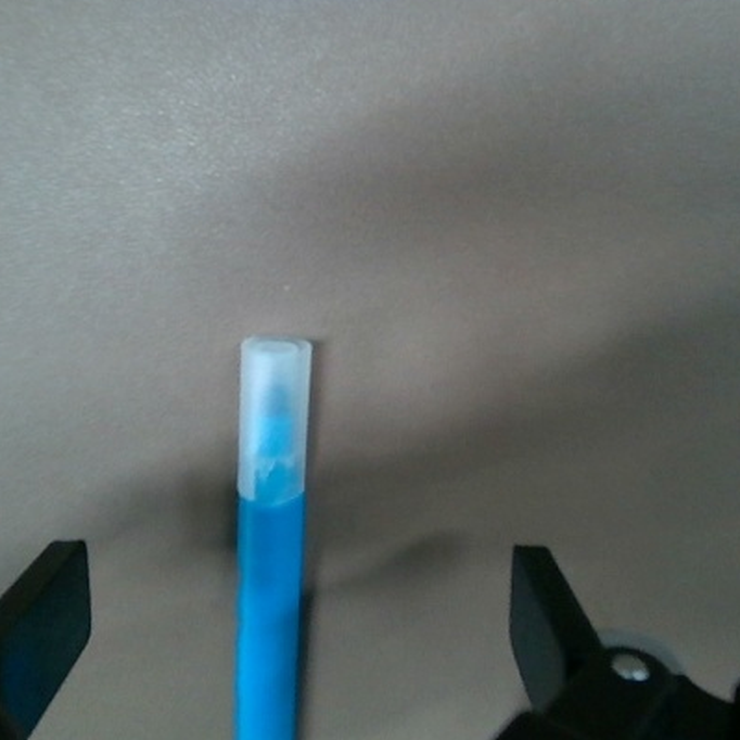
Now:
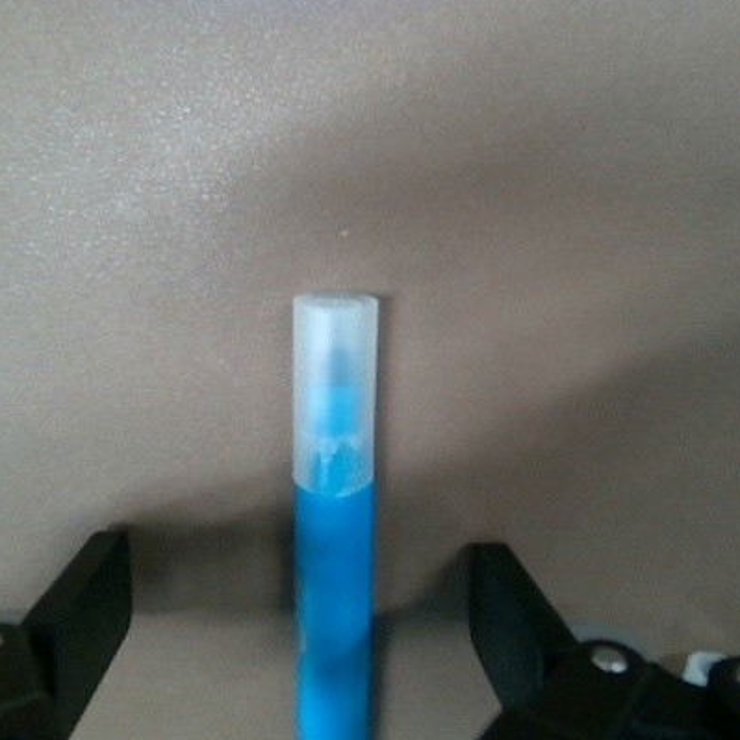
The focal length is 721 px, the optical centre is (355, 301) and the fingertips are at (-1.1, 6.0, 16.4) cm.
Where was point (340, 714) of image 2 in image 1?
[269, 671]
